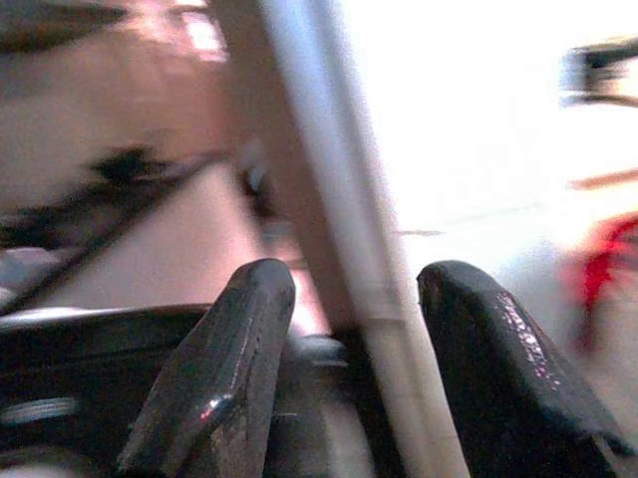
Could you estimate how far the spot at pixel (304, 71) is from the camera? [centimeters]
29.8 centimeters
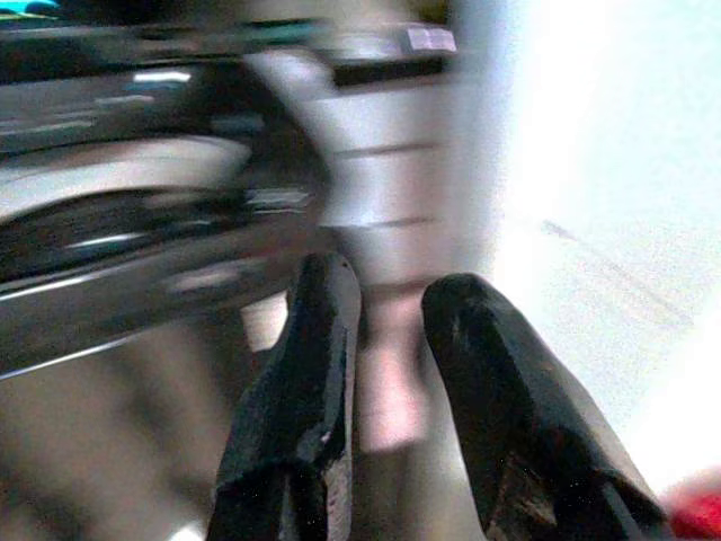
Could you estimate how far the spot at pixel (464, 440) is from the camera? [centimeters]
7.7 centimeters
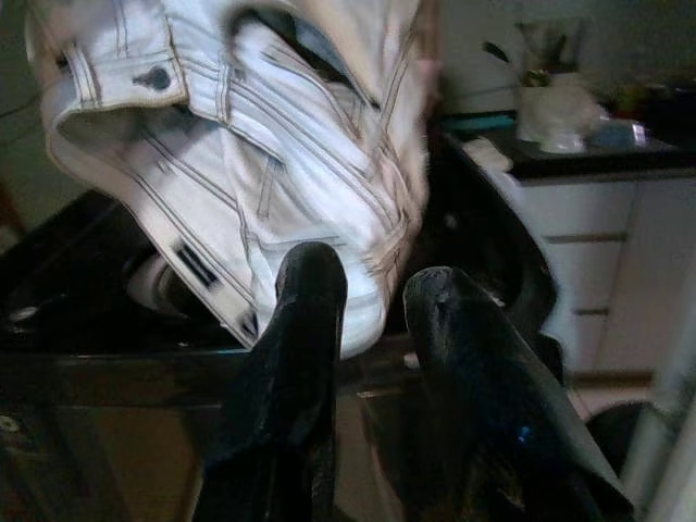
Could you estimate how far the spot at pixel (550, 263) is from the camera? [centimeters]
40.9 centimeters
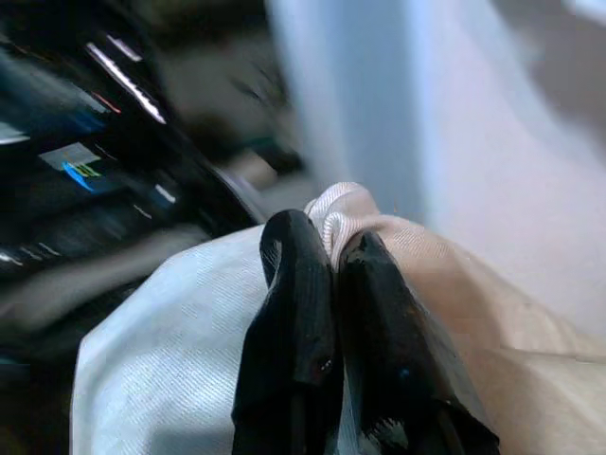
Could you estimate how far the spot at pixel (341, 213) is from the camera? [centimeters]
10.1 centimeters
